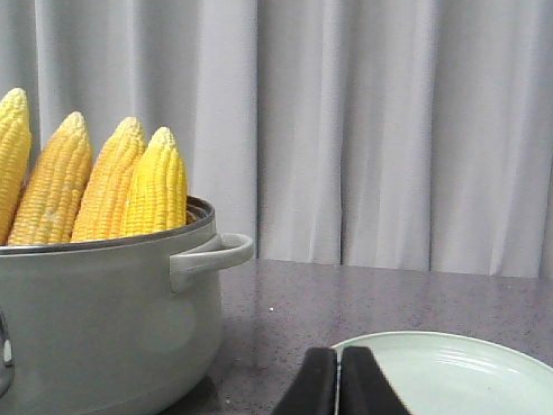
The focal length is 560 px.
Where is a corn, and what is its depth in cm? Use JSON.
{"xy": [5, 128], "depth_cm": 43.3}
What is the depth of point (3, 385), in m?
0.298
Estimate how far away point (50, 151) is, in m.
0.465
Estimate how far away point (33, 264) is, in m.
0.297
